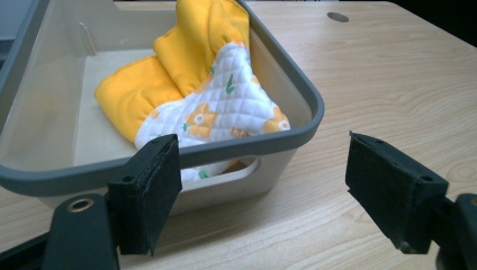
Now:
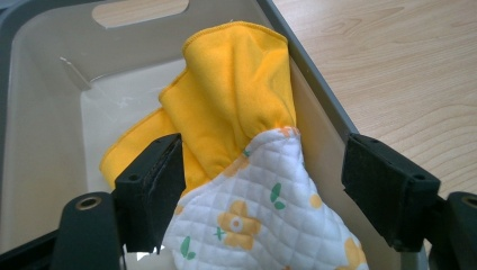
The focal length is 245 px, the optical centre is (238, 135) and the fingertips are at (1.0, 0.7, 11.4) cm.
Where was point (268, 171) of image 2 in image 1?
[226, 72]
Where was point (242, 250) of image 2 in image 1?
[201, 138]
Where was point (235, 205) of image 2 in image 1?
[200, 107]
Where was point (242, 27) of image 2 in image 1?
out of view
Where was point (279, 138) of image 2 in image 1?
[234, 47]
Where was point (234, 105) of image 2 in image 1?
[207, 32]
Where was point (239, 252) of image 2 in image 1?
[199, 140]
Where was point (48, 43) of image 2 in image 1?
[75, 7]
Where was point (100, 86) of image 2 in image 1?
[103, 54]
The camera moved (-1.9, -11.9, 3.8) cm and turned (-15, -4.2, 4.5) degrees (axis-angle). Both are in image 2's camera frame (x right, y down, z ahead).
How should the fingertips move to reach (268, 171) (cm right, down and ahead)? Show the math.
Same point in image 1: (226, 72)
Lens distortion: small
Corrected for the turn = (226, 72) rotated by (15, 4.2, -4.5) degrees = (236, -2)
Parallax in y = -2 − 171 = -173 px
Pixels from centre = -2 − 135 = -137 px
Depth = (focal length × move down − pixels from centre × move ahead) / parallax = (245 × (-11.9) − (-137) × 3.8) / (-173) = (-2915.5 − (-520.6)) / (-173) = -2394.9 / (-173) = 13.8 cm
Right of the camera = (x − centre x) × depth / focal length = (268 − 238) × 13.8 / 245 = 1.7 cm
Down from the camera = (y − centre y) × depth / focal length = (171 − 135) × 13.8 / 245 = 2.0 cm
Offset = (right, down, depth) − fingertips = (1.7, 2.0, 13.8) − (1.0, 0.7, 11.4) = (0.7, 1.3, 2.4) cm
Between the fingers? no
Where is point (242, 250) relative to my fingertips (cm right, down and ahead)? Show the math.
Same point in image 1: (201, 138)
Lens distortion: small
Corrected for the turn = (201, 138) rotated by (15, 4.2, -4.5) degrees = (216, 75)
Parallax in y = 75 − 250 = -175 px
Pixels from centre = 75 − 135 = -60 px
Depth = (focal length × move down − pixels from centre × move ahead) / parallax = (245 × (-11.9) − (-60) × 3.8) / (-175) = (-2915.5 − (-228)) / (-175) = -2687.5 / (-175) = 15.4 cm
Right of the camera = (x − centre x) × depth / focal length = (242 − 238) × 15.4 / 245 = 0.3 cm
Down from the camera = (y − centre y) × depth / focal length = (250 − 135) × 15.4 / 245 = 7.2 cm
Offset = (right, down, depth) − fingertips = (0.3, 7.2, 15.4) − (1.0, 0.7, 11.4) = (-0.7, 6.5, 4.0) cm
Between the fingers? no
